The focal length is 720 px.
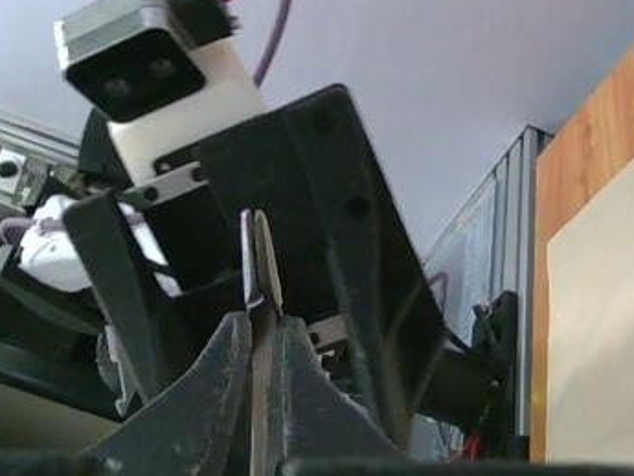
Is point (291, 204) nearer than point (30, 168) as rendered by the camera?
Yes

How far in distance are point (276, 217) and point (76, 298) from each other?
35.0 centimetres

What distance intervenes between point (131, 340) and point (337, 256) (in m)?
0.077

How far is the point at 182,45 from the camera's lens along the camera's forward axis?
250 millimetres

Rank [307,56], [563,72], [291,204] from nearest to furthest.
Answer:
1. [291,204]
2. [563,72]
3. [307,56]

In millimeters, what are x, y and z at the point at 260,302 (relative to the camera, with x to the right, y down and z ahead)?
(-11, 13, 143)

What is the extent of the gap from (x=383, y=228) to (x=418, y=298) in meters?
0.032

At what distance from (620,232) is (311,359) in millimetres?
454

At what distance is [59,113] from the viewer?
0.921m

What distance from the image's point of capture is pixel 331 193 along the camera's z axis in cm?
24.2

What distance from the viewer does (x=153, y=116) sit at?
276mm

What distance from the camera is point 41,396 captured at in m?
4.130

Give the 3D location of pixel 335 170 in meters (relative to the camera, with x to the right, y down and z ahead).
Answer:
(0.006, -0.023, 0.243)

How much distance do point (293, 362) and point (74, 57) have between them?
169 millimetres

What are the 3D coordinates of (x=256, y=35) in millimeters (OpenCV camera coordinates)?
(-64, -213, 752)

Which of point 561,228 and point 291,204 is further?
point 561,228

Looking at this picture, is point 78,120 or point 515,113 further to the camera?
point 78,120

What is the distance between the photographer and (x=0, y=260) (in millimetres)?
531

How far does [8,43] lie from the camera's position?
846mm

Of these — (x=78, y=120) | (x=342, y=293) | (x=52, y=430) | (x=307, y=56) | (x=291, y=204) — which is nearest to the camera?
(x=342, y=293)

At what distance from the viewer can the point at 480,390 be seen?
598 mm

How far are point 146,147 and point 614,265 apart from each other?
36.3 cm

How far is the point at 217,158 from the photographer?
0.262m
